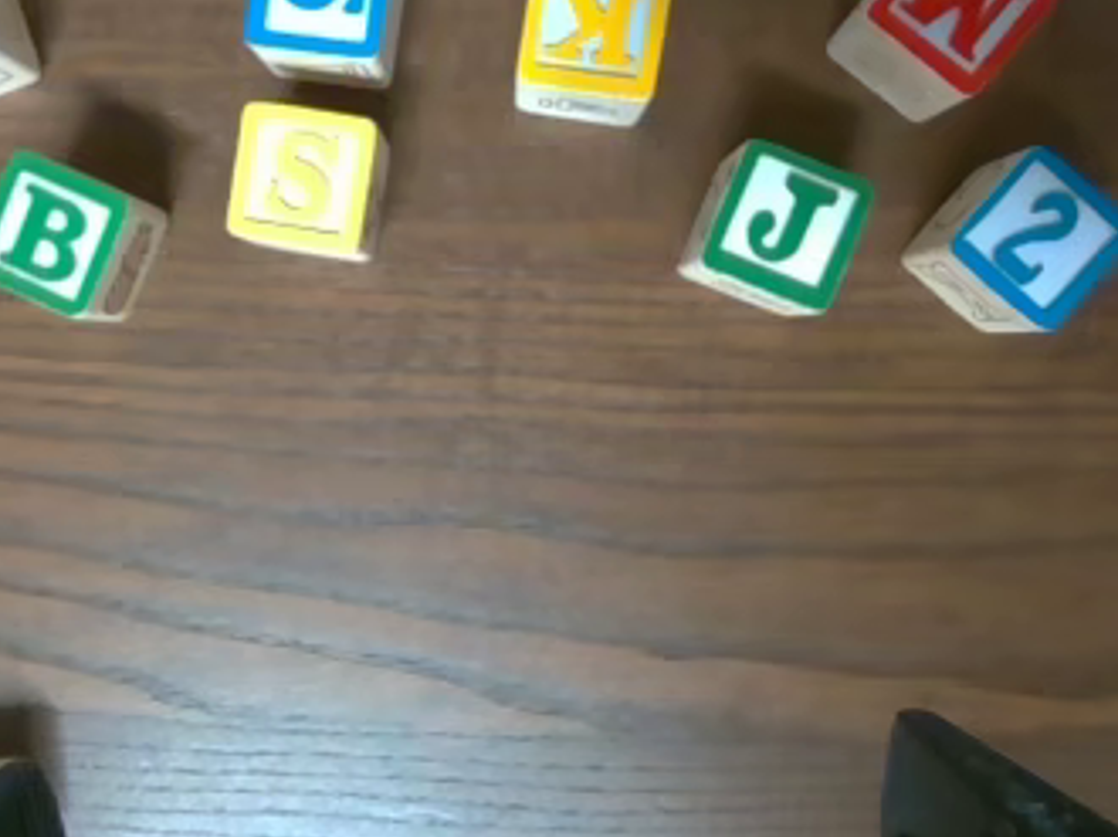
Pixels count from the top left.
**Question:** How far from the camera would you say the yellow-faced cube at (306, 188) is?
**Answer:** 0.243 meters or so.

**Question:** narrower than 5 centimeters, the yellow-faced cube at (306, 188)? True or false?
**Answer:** true

